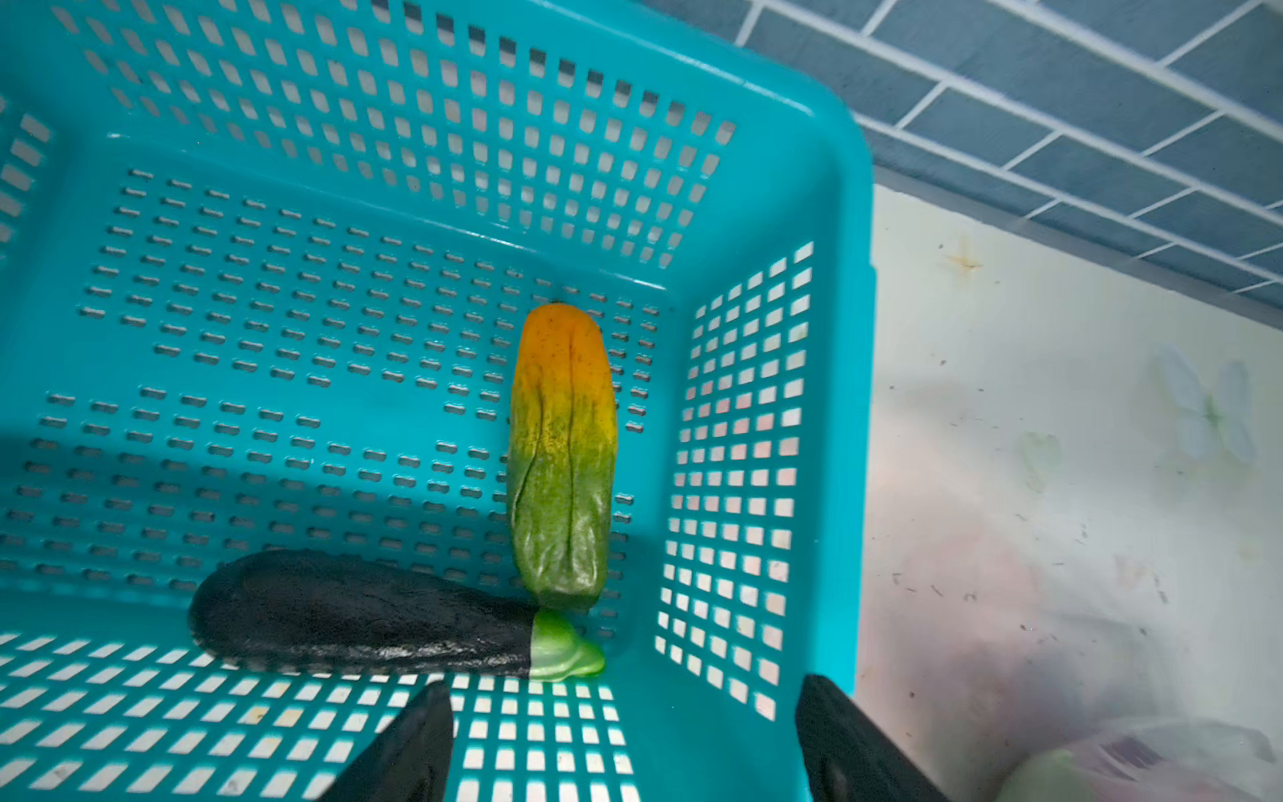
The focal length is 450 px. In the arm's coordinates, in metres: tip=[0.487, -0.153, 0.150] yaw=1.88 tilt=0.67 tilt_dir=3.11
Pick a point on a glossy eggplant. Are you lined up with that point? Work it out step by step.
Glossy eggplant: pixel (361, 615)
Going straight down, the gripper lands at: (557, 605)
Error right in the image: about -0.076 m
Error up in the image: about 0.000 m
Image right, in the arm's axes = (cos(yaw), sin(yaw)) = (cos(1.88), sin(1.88)) = (-0.304, 0.953)
Image up, in the arm's axes = (-sin(yaw), cos(yaw)) = (-0.953, -0.304)
Move = error right * image right + error up * image up = -0.076 * (-0.304, 0.953) + 0.000 * (-0.953, -0.304) = (0.023, -0.072) m
Goal = tip + move = (0.487, -0.153) + (0.023, -0.072) = (0.510, -0.225) m
Distance to move = sqrt(0.023^2 + (-0.072)^2) = 0.076 m
Lined up (within 0.02 m)? 0.076 >= 0.02, so no
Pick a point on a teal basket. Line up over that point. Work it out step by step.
Teal basket: pixel (844, 208)
Going straight down, the gripper lands at: (557, 605)
Error right in the image: about 0.091 m
Error up in the image: about 0.137 m
Image right, in the arm's axes = (cos(yaw), sin(yaw)) = (cos(1.88), sin(1.88)) = (-0.304, 0.953)
Image up, in the arm's axes = (-sin(yaw), cos(yaw)) = (-0.953, -0.304)
Move = error right * image right + error up * image up = 0.091 * (-0.304, 0.953) + 0.137 * (-0.953, -0.304) = (-0.158, 0.045) m
Goal = tip + move = (0.487, -0.153) + (-0.158, 0.045) = (0.329, -0.108) m
Distance to move = sqrt((-0.158)^2 + 0.045^2) = 0.164 m
Lined up before the move (within 0.02 m)? 0.164 >= 0.02, so no
